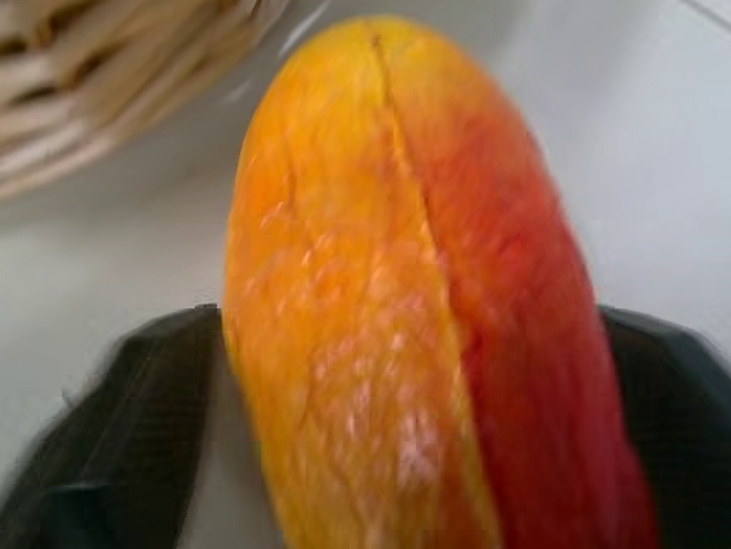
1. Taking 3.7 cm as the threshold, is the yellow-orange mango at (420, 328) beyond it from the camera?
Yes
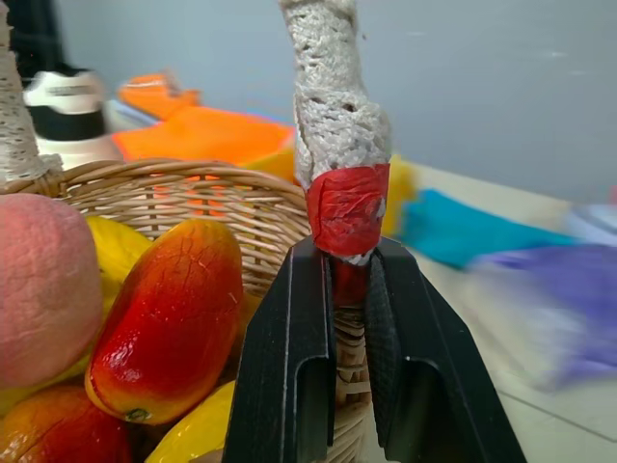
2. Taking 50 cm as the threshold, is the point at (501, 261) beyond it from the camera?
No
